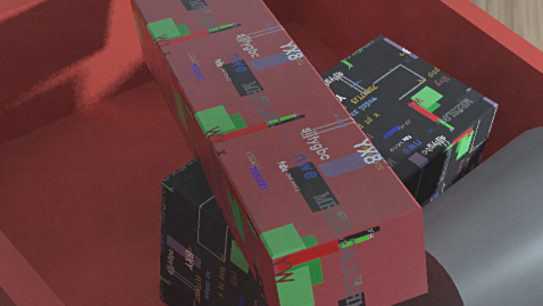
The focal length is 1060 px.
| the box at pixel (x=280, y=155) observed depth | 14 in |
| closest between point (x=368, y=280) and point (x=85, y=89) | point (x=368, y=280) |
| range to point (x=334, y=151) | 14 in |
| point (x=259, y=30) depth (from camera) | 17 in |
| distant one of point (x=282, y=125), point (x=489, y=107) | point (x=489, y=107) |
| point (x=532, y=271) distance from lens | 14 in |
